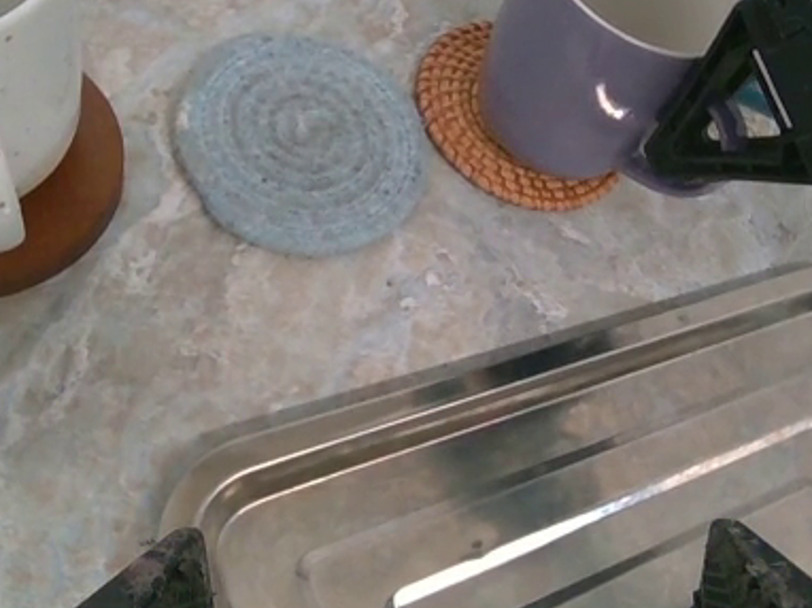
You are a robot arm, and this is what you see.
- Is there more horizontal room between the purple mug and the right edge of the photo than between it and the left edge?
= no
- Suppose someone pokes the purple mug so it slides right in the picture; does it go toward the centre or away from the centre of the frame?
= away from the centre
